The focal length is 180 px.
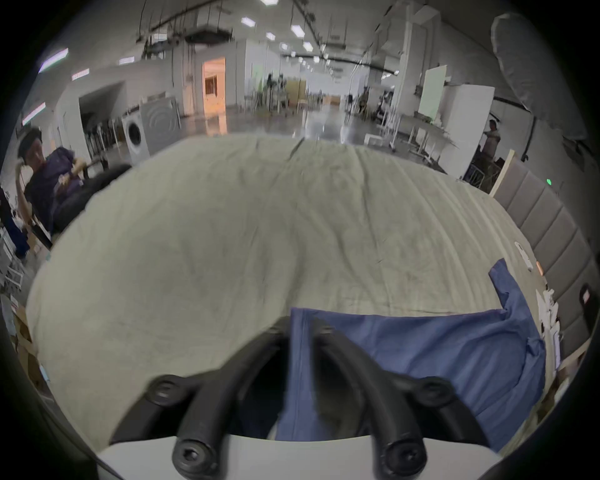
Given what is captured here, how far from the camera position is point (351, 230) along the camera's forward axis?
303 millimetres

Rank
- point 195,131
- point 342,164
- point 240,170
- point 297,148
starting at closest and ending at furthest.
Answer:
point 240,170, point 342,164, point 297,148, point 195,131

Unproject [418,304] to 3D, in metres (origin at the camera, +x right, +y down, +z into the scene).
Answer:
(0.170, 0.092, 0.209)

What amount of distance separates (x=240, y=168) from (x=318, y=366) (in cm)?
49.2

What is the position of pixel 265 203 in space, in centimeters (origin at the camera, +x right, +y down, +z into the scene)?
(-6.8, -7.2, 34.0)

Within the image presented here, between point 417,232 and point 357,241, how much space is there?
0.16 meters

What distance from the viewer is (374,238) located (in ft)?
0.96

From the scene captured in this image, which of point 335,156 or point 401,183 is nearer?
point 401,183

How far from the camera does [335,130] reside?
3287mm

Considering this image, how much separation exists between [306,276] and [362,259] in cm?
9.4

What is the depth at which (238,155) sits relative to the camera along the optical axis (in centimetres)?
52.7

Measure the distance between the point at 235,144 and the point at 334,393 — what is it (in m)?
0.77

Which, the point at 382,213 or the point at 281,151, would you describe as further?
the point at 281,151

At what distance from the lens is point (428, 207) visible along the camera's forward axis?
1.328 ft

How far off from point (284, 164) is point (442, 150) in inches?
141.51

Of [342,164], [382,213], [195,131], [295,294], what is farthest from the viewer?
[195,131]

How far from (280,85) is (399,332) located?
21.629 feet

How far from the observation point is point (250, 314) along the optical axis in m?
0.19

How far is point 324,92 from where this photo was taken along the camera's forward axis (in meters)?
4.83

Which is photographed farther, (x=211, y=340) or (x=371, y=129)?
(x=371, y=129)

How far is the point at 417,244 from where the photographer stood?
11.65 inches

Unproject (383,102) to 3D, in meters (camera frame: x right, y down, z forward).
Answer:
(3.001, -5.017, 4.684)

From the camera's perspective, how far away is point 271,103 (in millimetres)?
4479
